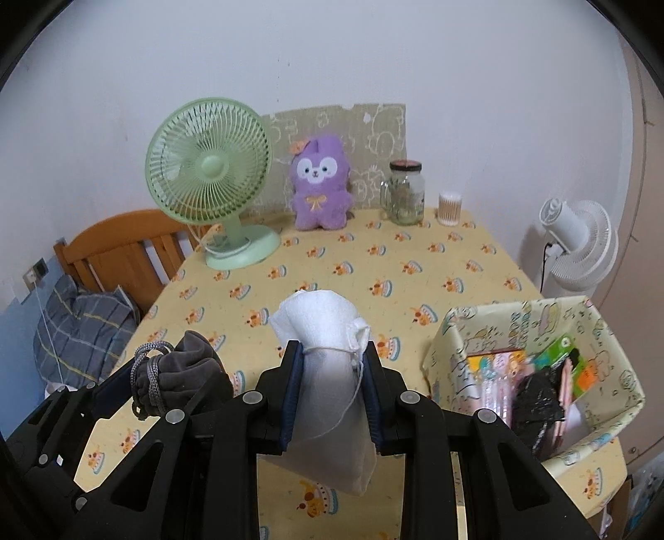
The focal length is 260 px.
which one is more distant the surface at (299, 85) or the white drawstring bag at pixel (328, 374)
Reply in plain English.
Of the surface at (299, 85) and the white drawstring bag at pixel (328, 374), the one sitting further away is the surface at (299, 85).
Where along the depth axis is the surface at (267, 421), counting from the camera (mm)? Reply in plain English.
In camera coordinates, the surface at (267, 421) has a depth of 70 millimetres.
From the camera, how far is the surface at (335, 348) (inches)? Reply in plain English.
In camera coordinates, the surface at (335, 348) has a depth of 4.0 inches.
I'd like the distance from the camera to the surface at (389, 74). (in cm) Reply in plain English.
The depth of the surface at (389, 74) is 43.7 centimetres.
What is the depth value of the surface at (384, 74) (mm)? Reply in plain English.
The distance between the lens and the surface at (384, 74) is 438 millimetres.
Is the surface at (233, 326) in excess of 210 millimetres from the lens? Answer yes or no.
yes
